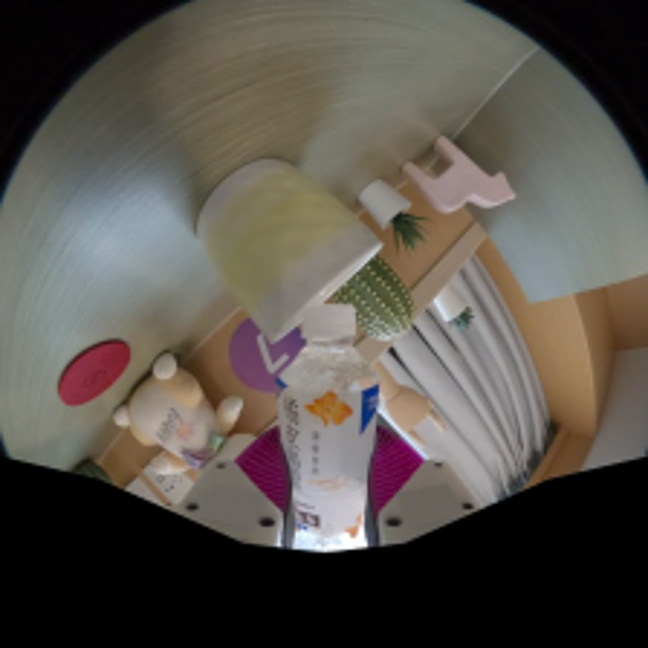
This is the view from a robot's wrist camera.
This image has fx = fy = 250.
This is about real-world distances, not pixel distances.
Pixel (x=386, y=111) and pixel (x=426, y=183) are 207 mm apart.
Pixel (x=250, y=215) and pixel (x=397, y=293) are 230 mm apart.
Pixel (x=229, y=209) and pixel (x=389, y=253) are 342 mm apart.
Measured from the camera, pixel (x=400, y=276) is 410 mm away.
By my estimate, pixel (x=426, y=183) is 320 mm from the camera.
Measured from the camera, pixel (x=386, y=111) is 146 mm away.
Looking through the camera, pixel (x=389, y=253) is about 411 mm away.
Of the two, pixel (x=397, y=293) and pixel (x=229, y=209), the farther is pixel (x=397, y=293).
